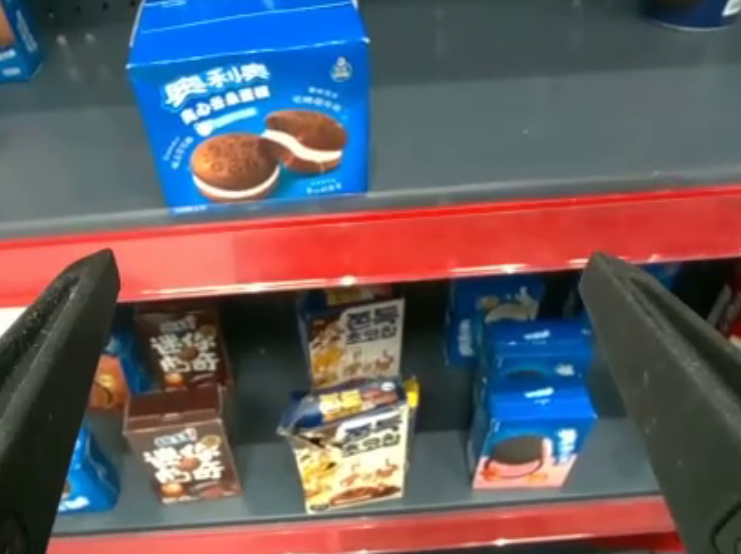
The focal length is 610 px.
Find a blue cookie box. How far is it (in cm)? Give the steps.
Pixel: (243, 53)
Opposite edges: (139, 108), (368, 89)
Span in pixels = √((368 − 139)² + (108 − 89)²) = 230 px
Real span ≈ 10.4 cm
Depth = focal length × real span / span in pixels = 610 × 10.4 / 230 = 27.6 cm
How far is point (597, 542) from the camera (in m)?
0.95
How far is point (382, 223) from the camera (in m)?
0.31
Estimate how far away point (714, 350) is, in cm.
9.2
